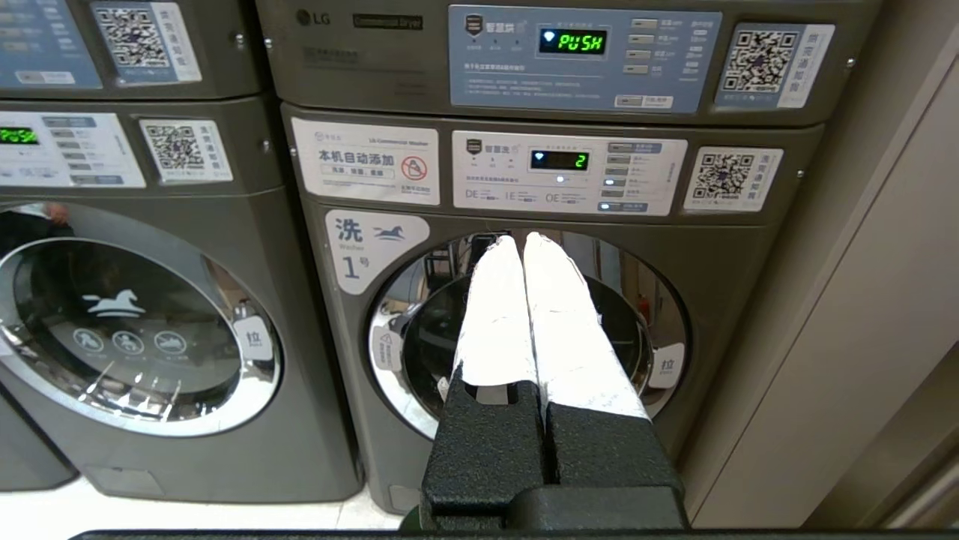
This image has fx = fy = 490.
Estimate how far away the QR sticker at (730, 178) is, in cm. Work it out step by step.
Physical size ~ 10.5 cm
Endpoints: (691, 177), (771, 180)
Size in the image = sqrt((771 - 691)**2 + (180 - 177)**2) = 80 px
Depth = focal length * physical size / size in the image = 490 * 10.5 / 80 = 64.3 cm
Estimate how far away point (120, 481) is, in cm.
115.8
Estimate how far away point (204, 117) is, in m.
0.62
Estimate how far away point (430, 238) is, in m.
0.69
